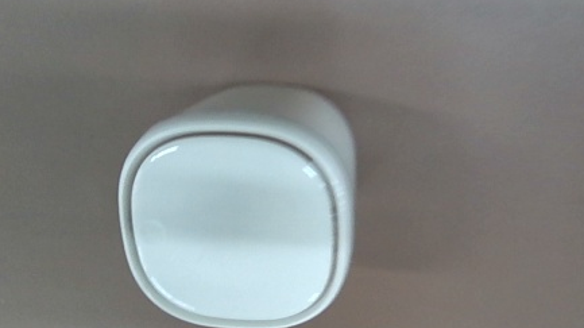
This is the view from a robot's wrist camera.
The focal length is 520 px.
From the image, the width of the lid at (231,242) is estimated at 0.117m.
